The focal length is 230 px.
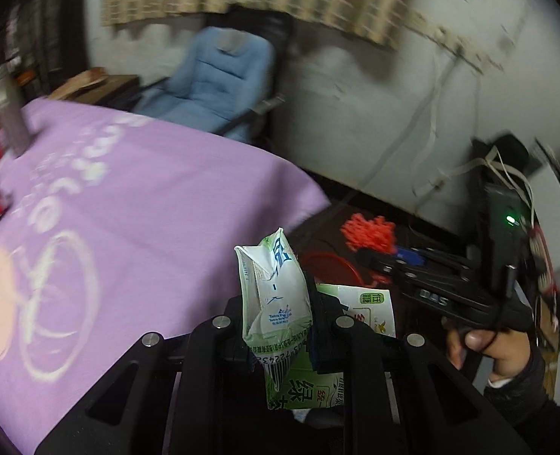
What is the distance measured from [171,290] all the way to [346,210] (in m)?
1.178

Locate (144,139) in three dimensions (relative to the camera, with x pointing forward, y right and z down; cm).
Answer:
(25.3, -17.9, -11.3)

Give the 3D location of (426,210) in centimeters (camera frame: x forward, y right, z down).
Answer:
(108.5, 79.3, -8.5)

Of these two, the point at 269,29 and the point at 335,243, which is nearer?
the point at 269,29

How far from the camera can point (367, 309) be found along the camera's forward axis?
5.03 inches

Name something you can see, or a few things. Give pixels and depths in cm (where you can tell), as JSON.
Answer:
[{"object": "purple-covered table", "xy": [132, 189], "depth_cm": 21.3}, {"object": "metal bottle", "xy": [5, 113]}]

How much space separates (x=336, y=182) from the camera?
3.890 feet

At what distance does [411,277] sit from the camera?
149mm

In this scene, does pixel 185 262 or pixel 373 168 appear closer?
pixel 185 262

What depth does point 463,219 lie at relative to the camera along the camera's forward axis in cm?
100.6

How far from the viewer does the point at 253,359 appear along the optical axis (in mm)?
69

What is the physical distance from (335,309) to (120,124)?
1.210 ft

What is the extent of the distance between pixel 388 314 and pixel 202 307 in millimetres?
132

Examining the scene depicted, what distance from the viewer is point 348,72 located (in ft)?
2.371

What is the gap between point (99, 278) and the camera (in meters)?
0.157

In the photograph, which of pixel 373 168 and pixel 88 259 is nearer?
pixel 88 259

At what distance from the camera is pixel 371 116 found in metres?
0.831

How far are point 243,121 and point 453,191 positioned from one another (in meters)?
1.032
